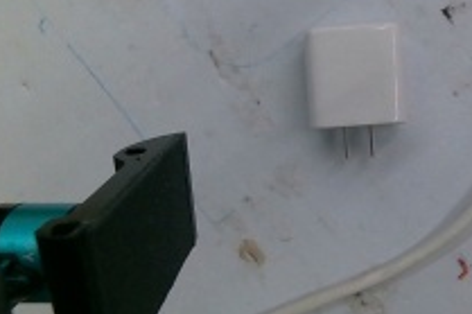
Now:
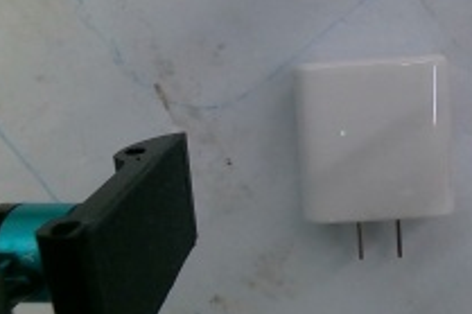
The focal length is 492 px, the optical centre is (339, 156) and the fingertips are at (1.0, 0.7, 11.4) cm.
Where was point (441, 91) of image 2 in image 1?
[397, 49]
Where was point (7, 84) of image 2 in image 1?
[108, 52]
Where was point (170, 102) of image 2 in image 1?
[219, 62]
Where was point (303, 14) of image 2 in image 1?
[308, 5]
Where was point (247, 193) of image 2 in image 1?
[269, 123]
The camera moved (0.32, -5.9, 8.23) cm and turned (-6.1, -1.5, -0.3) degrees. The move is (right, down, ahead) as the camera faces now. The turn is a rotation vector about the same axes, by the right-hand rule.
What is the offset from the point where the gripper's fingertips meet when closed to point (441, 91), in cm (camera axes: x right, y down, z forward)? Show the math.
Same point in image 1: (397, 49)
Lens distortion: small
With the camera's turn undone = (397, 49) rotated by (6.1, 1.5, 0.3) degrees = (413, -8)
Shift in y = -8 − 91 = -99 px
Pixels from centre = -8 − 156 = -164 px
Depth = (focal length × move down − pixels from centre × move ahead) ÷ shift = (492 × (-5.9) − (-164) × 8.23) ÷ (-99) = (-2902.8 − (-1349.72)) ÷ (-99) = -1553.08 ÷ (-99) = 15.7 cm
Right of the camera = (x − centre x) × depth ÷ focal length = (441 − 339) × 15.7 ÷ 492 = 3.3 cm
Down from the camera = (y − centre y) × depth ÷ focal length = (91 − 156) × 15.7 ÷ 492 = -2.1 cm
Offset = (right, down, depth) − fingertips = (3.3, -2.1, 15.7) − (1.0, 0.7, 11.4) = (2.3, -2.8, 4.3) cm
Between the fingers? no
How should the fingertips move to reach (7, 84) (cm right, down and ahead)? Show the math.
Same point in image 1: (108, 52)
Lens distortion: small
With the camera's turn undone = (108, 52) rotated by (6.1, 1.5, 0.3) degrees = (118, -4)
Shift in x = 118 − 7 = 111 px
Pixels from centre = 118 − 339 = -221 px
Depth = (focal length × move right − pixels from centre × move ahead) ÷ shift = (492 × 0.32 − (-221) × 8.23) ÷ 111 = (157.44 − (-1818.83)) ÷ 111 = 1976.27 ÷ 111 = 17.8 cm
Right of the camera = (x − centre x) × depth ÷ focal length = (7 − 339) × 17.8 ÷ 492 = -12.0 cm
Down from the camera = (y − centre y) × depth ÷ focal length = (84 − 156) × 17.8 ÷ 492 = -2.6 cm
Offset = (right, down, depth) − fingertips = (-12.0, -2.6, 17.8) − (1.0, 0.7, 11.4) = (-13.0, -3.3, 6.4) cm
Between the fingers? no
